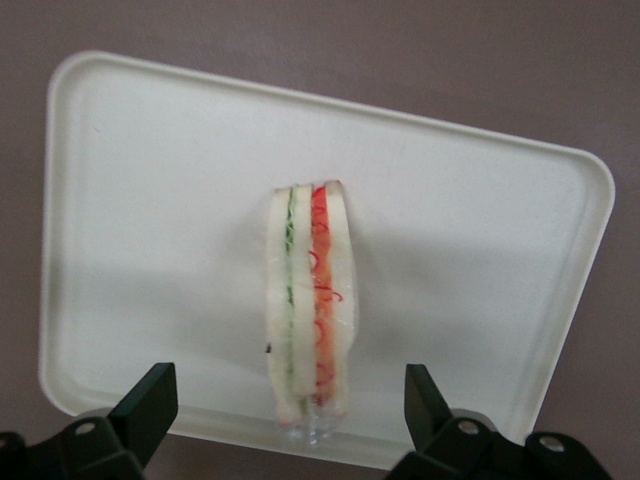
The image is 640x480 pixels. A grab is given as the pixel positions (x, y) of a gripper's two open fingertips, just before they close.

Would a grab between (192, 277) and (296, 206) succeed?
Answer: No

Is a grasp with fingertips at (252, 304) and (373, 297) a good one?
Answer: Yes

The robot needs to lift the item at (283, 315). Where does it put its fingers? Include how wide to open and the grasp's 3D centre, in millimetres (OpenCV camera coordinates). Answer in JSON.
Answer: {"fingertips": [[253, 304], [371, 298]], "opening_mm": 74, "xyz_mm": [-6, 35, 245]}

